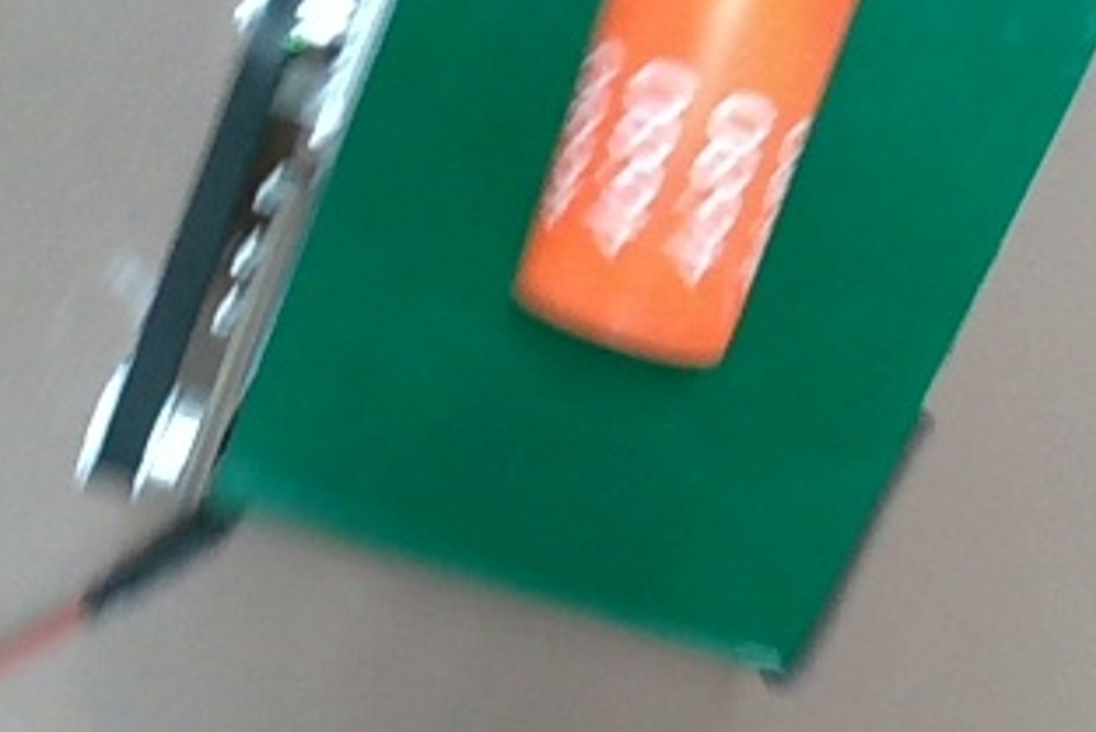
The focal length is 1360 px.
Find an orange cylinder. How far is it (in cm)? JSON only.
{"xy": [726, 15], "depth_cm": 25.5}
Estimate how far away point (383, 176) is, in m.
0.287
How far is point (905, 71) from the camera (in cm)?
29.4
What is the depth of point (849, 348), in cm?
31.1
